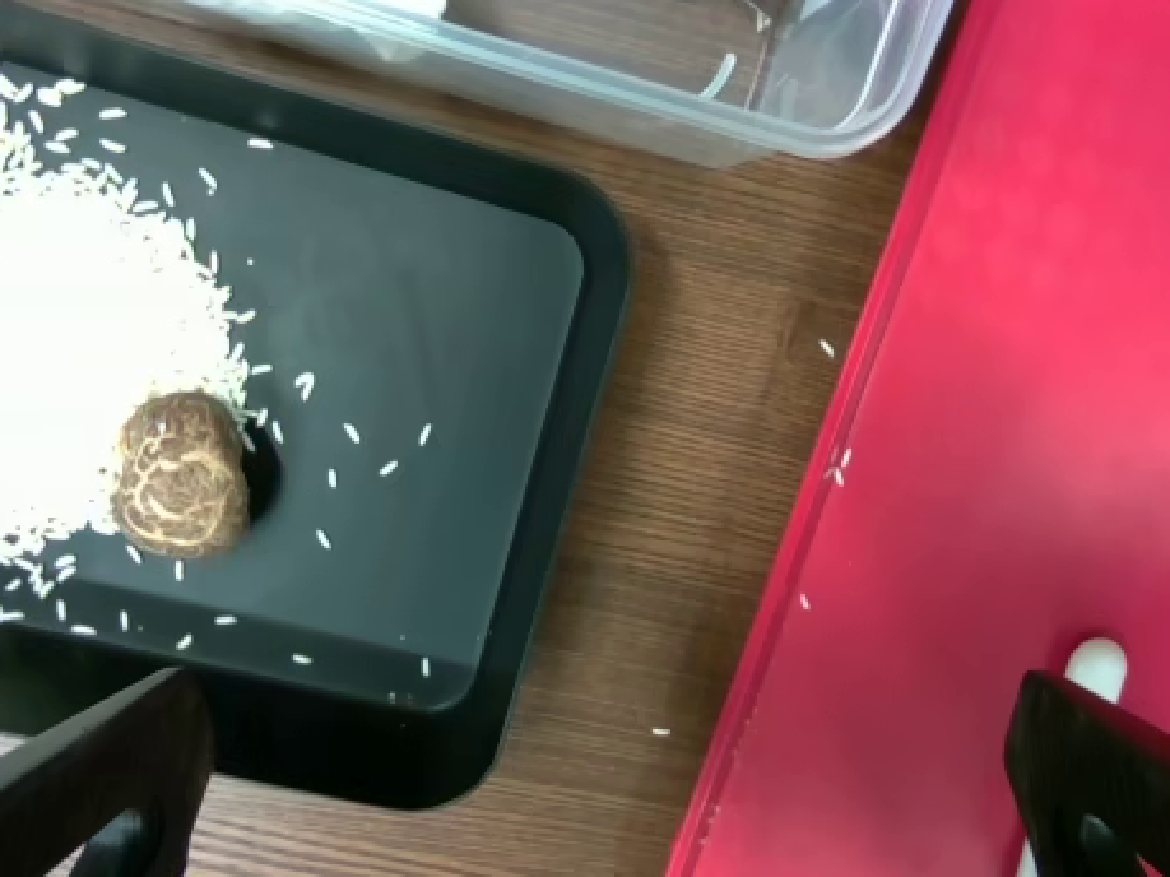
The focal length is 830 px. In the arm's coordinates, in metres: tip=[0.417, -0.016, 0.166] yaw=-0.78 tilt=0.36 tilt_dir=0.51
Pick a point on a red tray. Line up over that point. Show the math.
Red tray: at (1127, 421)
Going straight down, the gripper lands at: (557, 467)
Gap right in the image ≈ 0.199 m
Gap up in the image ≈ 0.013 m
Image right, in the arm's axes = (cos(yaw), sin(yaw)) = (cos(-0.78), sin(-0.78)) = (0.711, -0.703)
Image up, in the arm's axes = (-sin(yaw), cos(yaw)) = (0.703, 0.711)
Move = gap right × image right + gap up × image up = 0.199 × (0.711, -0.703) + 0.013 × (0.703, 0.711) = (0.151, -0.131) m
Target = tip + move = (0.417, -0.016) + (0.151, -0.131) = (0.568, -0.147) m
Length of the move = √(0.151² + (-0.131)²) = 0.200 m
Lined up to begin with (within 0.02 m)? 0.200 ≥ 0.02, so no
